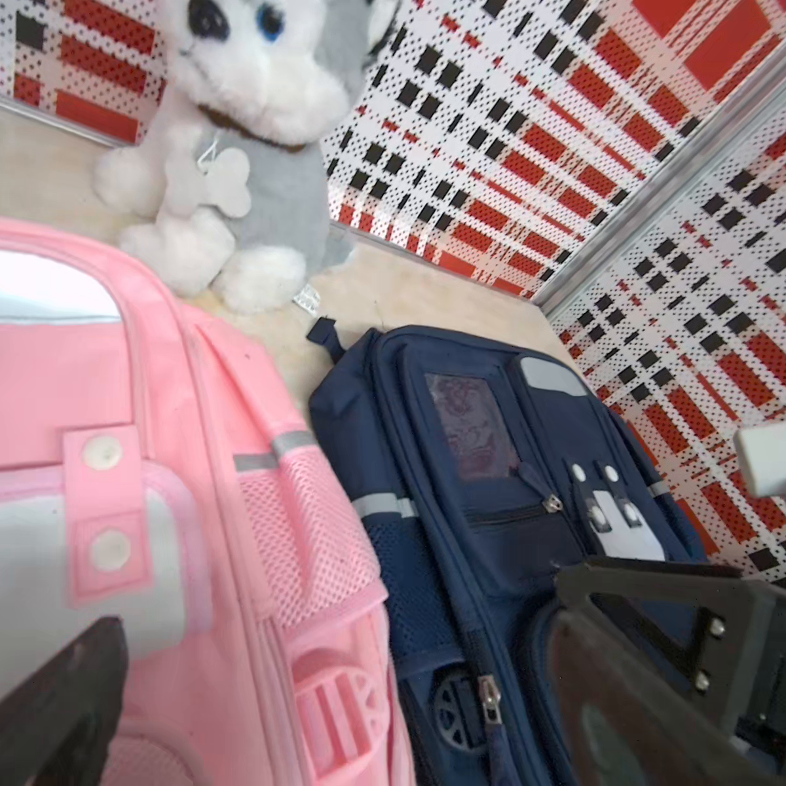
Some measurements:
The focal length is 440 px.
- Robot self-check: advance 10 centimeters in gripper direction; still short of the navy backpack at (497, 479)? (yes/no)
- yes
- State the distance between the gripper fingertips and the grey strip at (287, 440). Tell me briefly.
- 13 centimeters in a straight line.
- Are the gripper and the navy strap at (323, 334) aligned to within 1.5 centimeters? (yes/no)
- no
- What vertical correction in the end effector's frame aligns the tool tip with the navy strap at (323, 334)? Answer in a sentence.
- For the arm to point straight at the navy strap at (323, 334), its up/down shift in gripper coordinates is 3 centimeters down.
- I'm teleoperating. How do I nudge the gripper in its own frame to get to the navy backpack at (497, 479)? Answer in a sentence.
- You'd move 12 centimeters right, 11 centimeters down and 19 centimeters forward.
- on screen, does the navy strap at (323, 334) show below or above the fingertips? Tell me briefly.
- In the image, the navy strap at (323, 334) is above the fingertips.
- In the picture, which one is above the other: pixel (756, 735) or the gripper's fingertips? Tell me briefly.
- In the picture, the gripper's fingertips are above pixel (756, 735).
